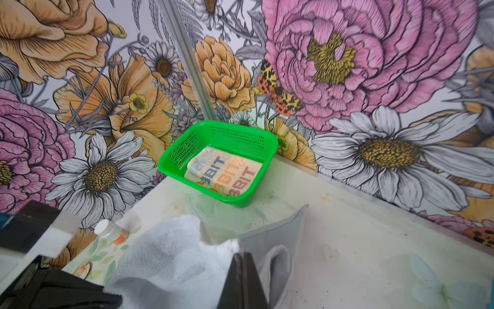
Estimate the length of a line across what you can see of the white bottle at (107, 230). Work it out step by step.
Physical size ≈ 8.8 cm
Opposite edges: (97, 224), (124, 240)
Size in the image = √((124 − 97)² + (240 − 224)²) = 31 px
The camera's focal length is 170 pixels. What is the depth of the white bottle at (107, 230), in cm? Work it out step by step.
Depth = focal length × physical size ÷ size in the image = 170 × 8.8 ÷ 31 = 48.3 cm
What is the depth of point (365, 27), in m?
0.28
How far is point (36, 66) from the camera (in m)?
0.39
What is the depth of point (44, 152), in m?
0.45
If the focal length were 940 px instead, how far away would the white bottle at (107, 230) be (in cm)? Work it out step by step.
Depth = focal length × physical size ÷ size in the image = 940 × 8.8 ÷ 31 = 266.8 cm
